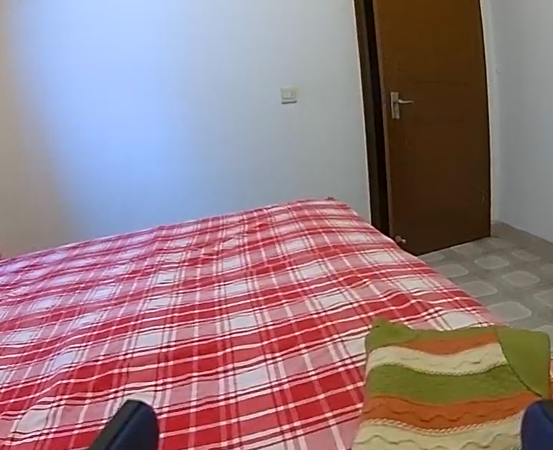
**What distance separates the spot at pixel (270, 56) from the camera, in metres? Tell me briefly.**
That's 2.376 meters.

**Depth-wise, how much farther is the spot at pixel (397, 104) than the spot at pixel (342, 388), in metres? Tell me briefly.**
Roughly 1.907 meters.

**What's the depth of the spot at pixel (140, 295) in this frame, in metres? Tell me briefly.**
The depth is 0.921 meters.

**What distance separates the spot at pixel (488, 418) from the camera, in metres? Tell me briefly.**
Somewhere near 0.348 meters.

**Tell me the distance from the viewpoint to the spot at pixel (546, 395). Report lengths in metres. Tell me briefly.**
That's 0.337 meters.

**What distance is there between the spot at pixel (546, 395) and the spot at pixel (270, 56), in metres? Tell me briefly.**
Somewhere around 2.347 meters.

**What depth does the camera see the spot at pixel (177, 272) at, in metres? Tell me briefly.**
About 1.035 meters from the camera.

**Measure the spot at pixel (342, 388) to the spot at pixel (488, 418), straight line. Report lengths in metres. Tell me briefly.**
Roughly 0.198 meters in a straight line.

